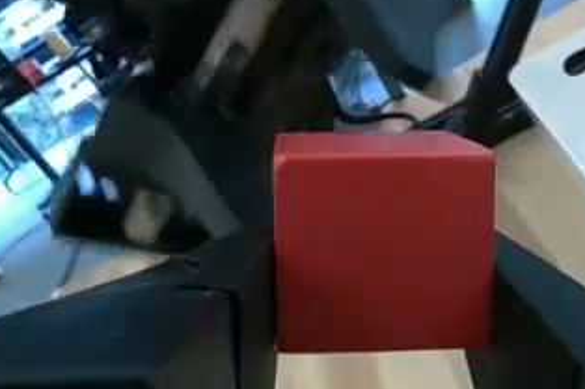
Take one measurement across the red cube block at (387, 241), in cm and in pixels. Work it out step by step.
True size ≈ 3.2 cm
Edges: (274, 243), (493, 240)
Size in the image = √((493 − 274)² + (243 − 240)²) = 219 px
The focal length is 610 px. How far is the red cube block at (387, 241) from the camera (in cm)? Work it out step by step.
Depth = focal length × true size ÷ size in the image = 610 × 3.2 ÷ 219 = 8.9 cm
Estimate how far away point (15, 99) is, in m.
3.850
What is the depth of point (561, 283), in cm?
7.9
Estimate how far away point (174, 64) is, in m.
0.180
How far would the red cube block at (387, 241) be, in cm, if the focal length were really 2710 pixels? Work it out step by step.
Depth = focal length × true size ÷ size in the image = 2710 × 3.2 ÷ 219 = 39.6 cm
